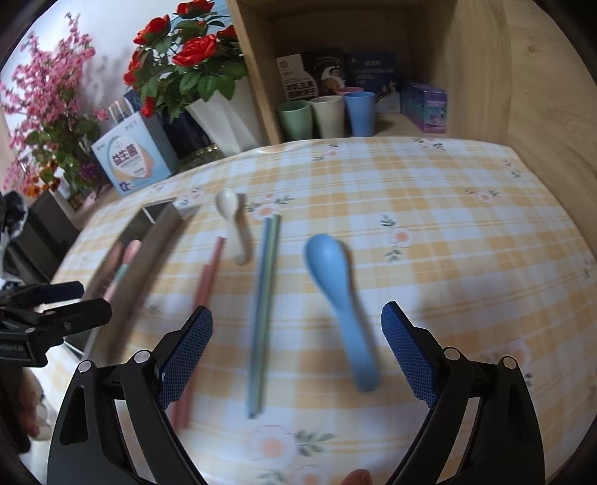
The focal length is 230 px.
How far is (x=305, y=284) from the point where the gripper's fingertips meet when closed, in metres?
0.089

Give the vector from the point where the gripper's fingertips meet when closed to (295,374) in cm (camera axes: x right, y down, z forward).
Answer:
(0.0, 6.2, 3.1)

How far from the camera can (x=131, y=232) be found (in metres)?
0.324

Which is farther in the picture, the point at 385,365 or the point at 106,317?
the point at 385,365

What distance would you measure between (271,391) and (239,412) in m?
0.033

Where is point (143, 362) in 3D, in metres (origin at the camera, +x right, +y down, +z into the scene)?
(-0.054, 0.041, 0.062)

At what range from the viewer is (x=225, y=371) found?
171mm

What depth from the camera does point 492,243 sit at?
0.191m

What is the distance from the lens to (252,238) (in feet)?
0.912

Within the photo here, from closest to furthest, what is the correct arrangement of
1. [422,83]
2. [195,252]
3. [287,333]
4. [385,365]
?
1. [385,365]
2. [287,333]
3. [195,252]
4. [422,83]

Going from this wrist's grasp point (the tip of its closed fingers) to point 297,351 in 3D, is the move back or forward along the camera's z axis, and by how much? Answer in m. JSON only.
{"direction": "forward", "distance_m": 0.044}

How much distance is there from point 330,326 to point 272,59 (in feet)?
1.905

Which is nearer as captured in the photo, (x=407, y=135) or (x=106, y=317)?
(x=106, y=317)

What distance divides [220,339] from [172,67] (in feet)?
1.405

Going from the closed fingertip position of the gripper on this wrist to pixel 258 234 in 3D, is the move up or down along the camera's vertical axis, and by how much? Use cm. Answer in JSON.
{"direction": "up", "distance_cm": 5.2}

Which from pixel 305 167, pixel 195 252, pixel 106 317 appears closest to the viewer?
pixel 106 317

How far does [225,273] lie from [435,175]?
324 mm

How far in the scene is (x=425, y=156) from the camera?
0.333 metres

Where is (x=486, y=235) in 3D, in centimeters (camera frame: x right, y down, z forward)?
(22.3, -1.5, 20.0)

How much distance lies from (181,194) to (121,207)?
26.2cm

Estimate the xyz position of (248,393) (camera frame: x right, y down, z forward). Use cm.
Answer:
(-3.6, 11.5, 15.4)

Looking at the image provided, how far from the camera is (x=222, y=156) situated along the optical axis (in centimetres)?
58.7

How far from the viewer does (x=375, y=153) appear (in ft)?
1.200

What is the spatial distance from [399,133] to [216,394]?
0.594 metres

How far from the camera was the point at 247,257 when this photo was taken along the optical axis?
0.257 metres

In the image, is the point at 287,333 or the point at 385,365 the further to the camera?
the point at 287,333

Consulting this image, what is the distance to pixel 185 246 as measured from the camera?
0.991ft
